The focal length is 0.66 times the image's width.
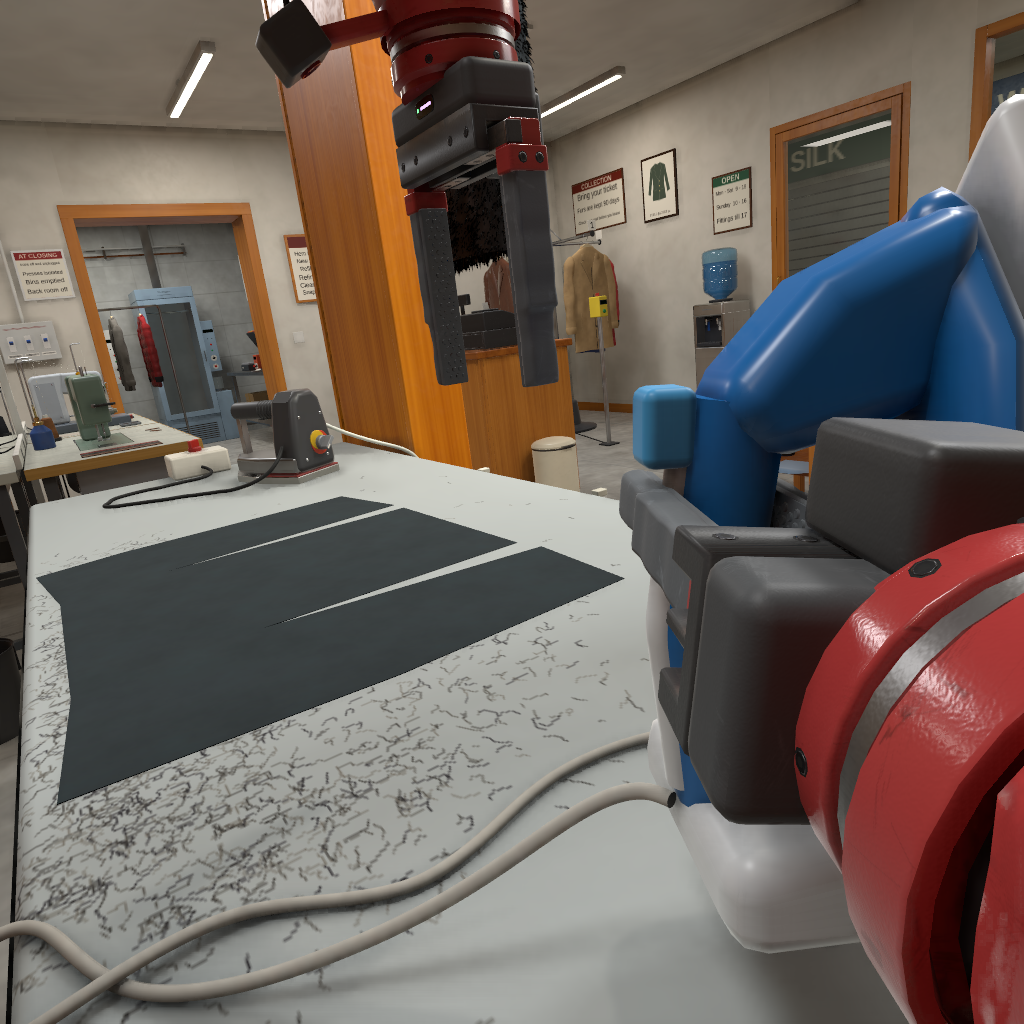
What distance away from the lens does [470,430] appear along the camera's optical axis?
3.977m

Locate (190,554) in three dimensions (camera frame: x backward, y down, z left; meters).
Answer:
(-0.915, 0.056, 0.424)

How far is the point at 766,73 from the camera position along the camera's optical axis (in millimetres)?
4961

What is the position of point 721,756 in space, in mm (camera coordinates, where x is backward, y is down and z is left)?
(-106, 37, -32)

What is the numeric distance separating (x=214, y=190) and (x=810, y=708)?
247.47 inches

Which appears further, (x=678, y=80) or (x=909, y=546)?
(x=678, y=80)

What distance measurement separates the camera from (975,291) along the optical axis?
192 mm

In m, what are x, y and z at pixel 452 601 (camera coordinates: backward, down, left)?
(-0.653, 0.084, 0.056)

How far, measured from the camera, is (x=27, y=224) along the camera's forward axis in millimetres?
4757

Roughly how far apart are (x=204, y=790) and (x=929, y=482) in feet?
1.430

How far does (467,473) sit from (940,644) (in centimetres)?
113.6

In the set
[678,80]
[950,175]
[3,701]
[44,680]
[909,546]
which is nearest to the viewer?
[909,546]

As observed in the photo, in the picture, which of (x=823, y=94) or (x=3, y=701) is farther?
(x=823, y=94)

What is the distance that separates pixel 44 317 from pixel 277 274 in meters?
1.699

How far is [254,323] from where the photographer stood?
5.936 metres

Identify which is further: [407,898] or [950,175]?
[950,175]

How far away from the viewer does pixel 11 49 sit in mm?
3630

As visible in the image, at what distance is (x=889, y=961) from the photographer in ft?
0.246

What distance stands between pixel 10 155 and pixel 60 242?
576mm

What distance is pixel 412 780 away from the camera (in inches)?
15.83

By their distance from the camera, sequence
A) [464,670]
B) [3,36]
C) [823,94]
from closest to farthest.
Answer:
1. [464,670]
2. [3,36]
3. [823,94]

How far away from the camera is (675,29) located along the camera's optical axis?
4.453 metres

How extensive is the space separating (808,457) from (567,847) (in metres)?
3.166
